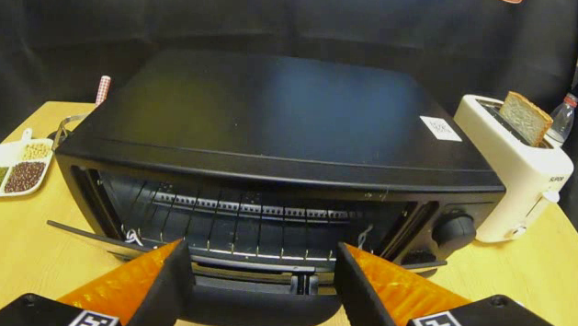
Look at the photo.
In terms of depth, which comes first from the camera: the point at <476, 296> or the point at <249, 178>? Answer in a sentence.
Of the two, the point at <476, 296> and the point at <249, 178>, the one nearest the camera is the point at <249, 178>.
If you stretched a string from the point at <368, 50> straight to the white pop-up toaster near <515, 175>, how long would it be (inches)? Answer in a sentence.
Measured in 3D, the distance from the point at <368, 50> to the white pop-up toaster near <515, 175> is 16.5 inches.
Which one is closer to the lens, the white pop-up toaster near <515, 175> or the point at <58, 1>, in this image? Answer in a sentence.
Measured from the camera, the closer of the white pop-up toaster near <515, 175> and the point at <58, 1> is the white pop-up toaster near <515, 175>.
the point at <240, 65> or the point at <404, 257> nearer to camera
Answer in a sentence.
Checking the point at <240, 65> against the point at <404, 257>, the one with less depth is the point at <404, 257>.
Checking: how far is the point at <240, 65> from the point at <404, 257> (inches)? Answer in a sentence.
The point at <404, 257> lies at a distance from the point at <240, 65> of about 10.7 inches.
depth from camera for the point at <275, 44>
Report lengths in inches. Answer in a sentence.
The camera is separated from the point at <275, 44> by 21.3 inches.
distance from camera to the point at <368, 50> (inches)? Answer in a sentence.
Measured from the camera, the point at <368, 50> is 22.2 inches away.
